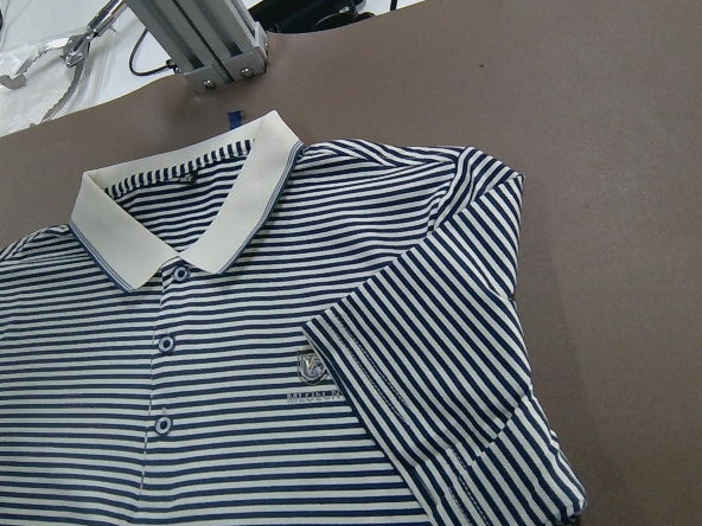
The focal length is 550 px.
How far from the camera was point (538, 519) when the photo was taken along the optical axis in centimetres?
24.0

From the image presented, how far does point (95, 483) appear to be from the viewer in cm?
33.1

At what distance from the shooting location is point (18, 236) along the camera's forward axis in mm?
452

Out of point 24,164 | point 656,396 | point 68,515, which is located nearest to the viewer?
point 656,396

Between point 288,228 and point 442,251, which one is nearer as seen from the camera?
point 442,251

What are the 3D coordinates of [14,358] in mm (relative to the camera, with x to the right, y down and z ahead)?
(-240, 68, 395)

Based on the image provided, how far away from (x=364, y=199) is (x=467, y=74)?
11.4cm

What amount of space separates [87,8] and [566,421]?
2.607 feet

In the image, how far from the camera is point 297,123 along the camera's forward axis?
40.6 centimetres

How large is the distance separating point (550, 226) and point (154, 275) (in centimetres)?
26.2

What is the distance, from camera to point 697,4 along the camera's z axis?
0.34 m

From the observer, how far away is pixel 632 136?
317 millimetres

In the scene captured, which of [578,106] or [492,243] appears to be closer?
[492,243]

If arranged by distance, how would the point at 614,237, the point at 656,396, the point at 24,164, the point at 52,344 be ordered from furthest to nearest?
1. the point at 24,164
2. the point at 52,344
3. the point at 614,237
4. the point at 656,396

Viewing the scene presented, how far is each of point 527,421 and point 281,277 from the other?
173 mm

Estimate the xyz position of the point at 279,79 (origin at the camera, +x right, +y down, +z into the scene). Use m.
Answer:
(-0.055, -0.142, 0.426)

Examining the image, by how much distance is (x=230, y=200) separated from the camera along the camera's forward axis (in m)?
0.38

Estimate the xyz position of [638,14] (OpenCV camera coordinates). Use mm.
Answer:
(185, -160, 348)

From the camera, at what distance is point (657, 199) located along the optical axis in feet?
0.97

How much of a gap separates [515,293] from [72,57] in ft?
2.07

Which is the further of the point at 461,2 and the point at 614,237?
the point at 461,2

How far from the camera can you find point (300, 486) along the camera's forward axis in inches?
11.54

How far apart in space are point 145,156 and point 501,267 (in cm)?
29.9
